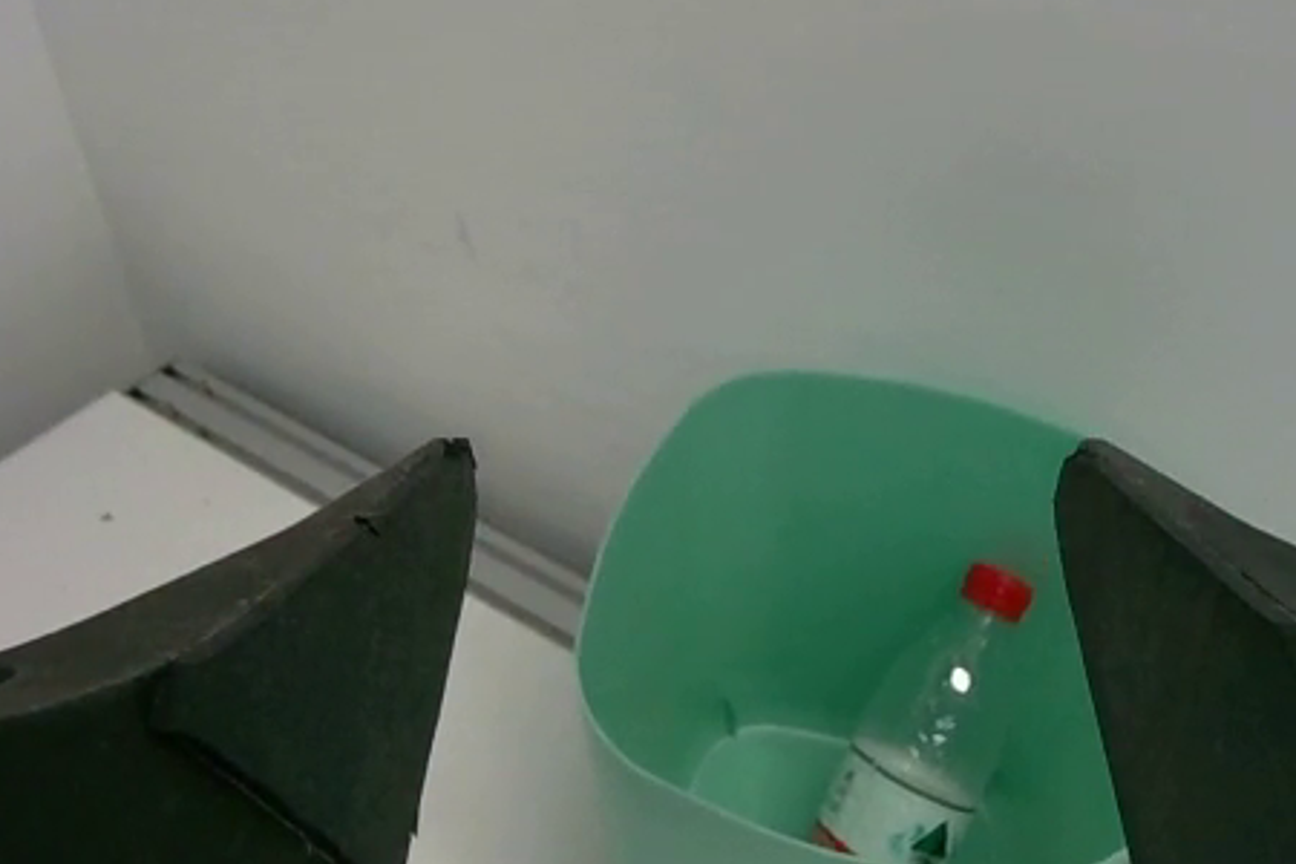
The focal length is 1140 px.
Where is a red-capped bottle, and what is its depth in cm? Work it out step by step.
Location: (934, 744)
Edges: (876, 688), (1001, 747)
Apparent size = sqrt((1001 - 876)^2 + (747 - 688)^2) = 138 px
True size ≈ 6.2 cm
Distance = focal length * true size / apparent size = 1140 * 6.2 / 138 = 51.2 cm
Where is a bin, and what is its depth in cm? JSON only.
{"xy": [681, 666], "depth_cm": 55.9}
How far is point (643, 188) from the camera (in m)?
0.572
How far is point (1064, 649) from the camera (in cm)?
51.3
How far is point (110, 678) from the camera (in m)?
0.073
